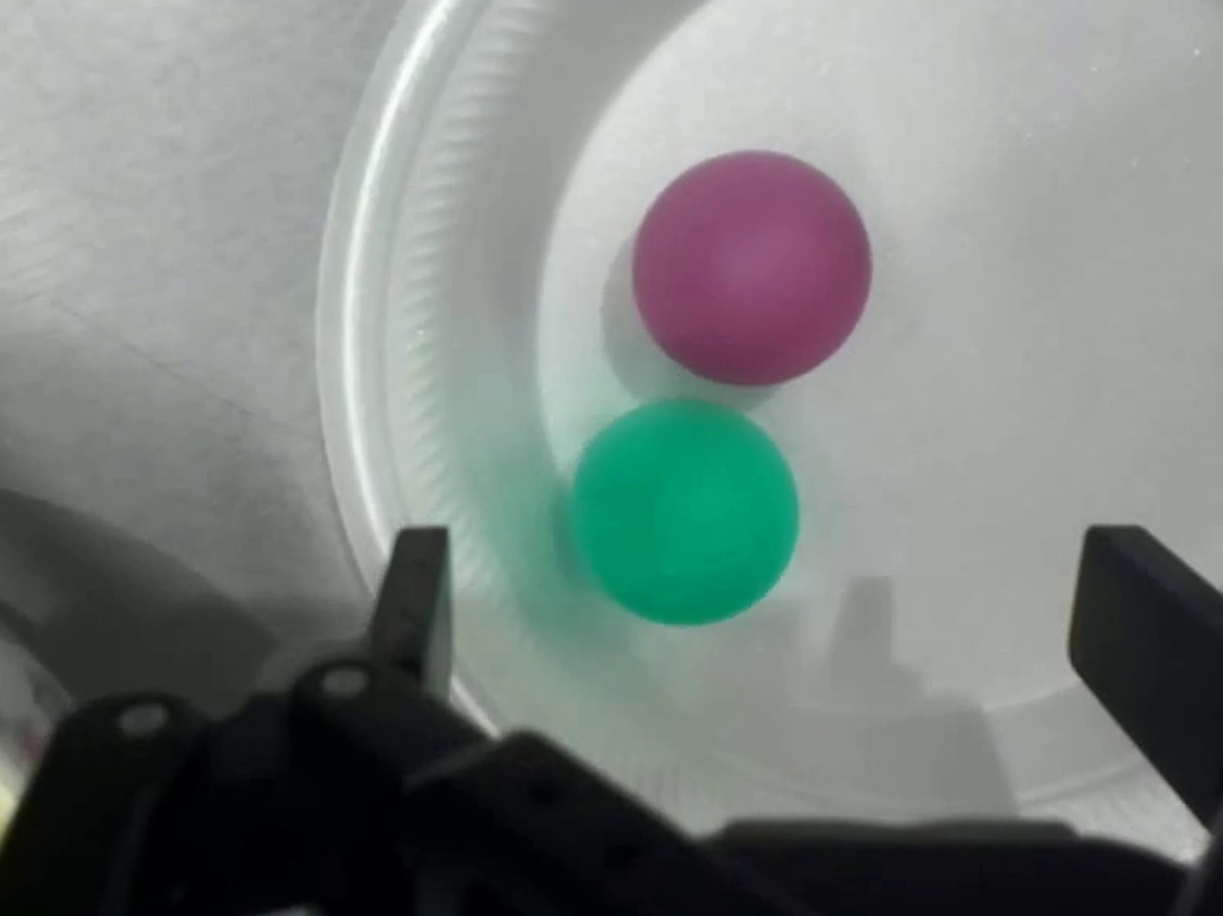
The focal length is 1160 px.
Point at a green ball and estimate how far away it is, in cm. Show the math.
Location: (683, 510)
Endpoints: (572, 481), (795, 545)
Apparent span = sqrt((795 - 572)^2 + (545 - 481)^2) = 232 px
Actual span: about 4.1 cm
Depth = focal length * actual span / apparent span = 1160 * 4.1 / 232 = 20.5 cm
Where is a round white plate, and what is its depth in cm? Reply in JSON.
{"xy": [1034, 206], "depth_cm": 21.9}
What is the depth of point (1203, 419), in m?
0.228
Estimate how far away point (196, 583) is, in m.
0.232
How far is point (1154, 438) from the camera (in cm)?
22.9
